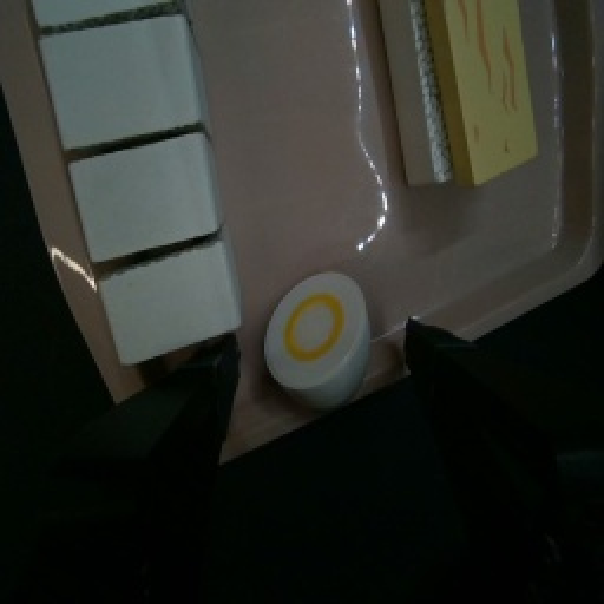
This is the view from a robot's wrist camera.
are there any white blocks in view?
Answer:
Yes, there's a row of white blocks on the left.
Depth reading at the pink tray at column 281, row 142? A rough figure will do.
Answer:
About 13 cm
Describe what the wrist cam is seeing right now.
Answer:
A dim view of a glossy pinkish tray with toy-like food pieces on it. White blocks are lined up along the left, a half-egg shape with a yellow ring sits near the bottom edge, and a yellow slab with orange streaks is at the upper right. Two dark gripper fingers reach in from the bottom.
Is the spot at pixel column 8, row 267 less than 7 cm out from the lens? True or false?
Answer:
False
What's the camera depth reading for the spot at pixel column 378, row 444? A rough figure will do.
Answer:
About 16 cm
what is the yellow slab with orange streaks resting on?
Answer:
It's on the pinkish tray.
